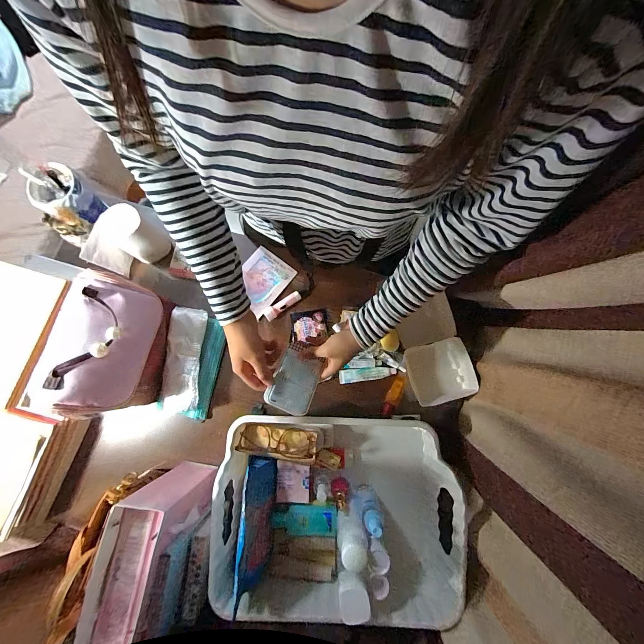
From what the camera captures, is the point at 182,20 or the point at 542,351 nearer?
the point at 182,20

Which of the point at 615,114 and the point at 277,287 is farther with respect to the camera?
the point at 277,287

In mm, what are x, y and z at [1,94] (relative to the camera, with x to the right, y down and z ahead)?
(-1195, -847, 1063)

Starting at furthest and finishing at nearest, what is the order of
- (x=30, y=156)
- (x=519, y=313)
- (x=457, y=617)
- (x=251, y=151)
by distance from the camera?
(x=30, y=156) → (x=519, y=313) → (x=457, y=617) → (x=251, y=151)

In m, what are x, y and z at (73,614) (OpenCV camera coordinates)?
(-0.314, 0.369, 0.359)

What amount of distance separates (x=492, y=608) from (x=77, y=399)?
0.68m

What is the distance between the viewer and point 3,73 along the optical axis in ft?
3.56

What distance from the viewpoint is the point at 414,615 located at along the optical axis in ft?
1.40

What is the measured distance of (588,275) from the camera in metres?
0.27

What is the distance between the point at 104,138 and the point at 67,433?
3.689 feet

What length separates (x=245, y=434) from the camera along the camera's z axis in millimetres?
525

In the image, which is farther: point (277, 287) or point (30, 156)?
point (30, 156)

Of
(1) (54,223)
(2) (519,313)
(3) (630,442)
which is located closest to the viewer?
(3) (630,442)

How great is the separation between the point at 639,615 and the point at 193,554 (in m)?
0.52

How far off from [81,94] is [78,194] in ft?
1.31

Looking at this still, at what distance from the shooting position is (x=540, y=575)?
33.5cm

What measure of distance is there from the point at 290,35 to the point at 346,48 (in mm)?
31

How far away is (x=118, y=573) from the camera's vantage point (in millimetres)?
400

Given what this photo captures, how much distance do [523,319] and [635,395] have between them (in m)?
0.35

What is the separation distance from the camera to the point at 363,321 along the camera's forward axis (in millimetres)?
431

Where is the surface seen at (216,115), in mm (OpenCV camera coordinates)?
(-73, -142, 196)

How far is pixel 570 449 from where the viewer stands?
31.9 cm

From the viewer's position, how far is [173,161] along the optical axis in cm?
31.6
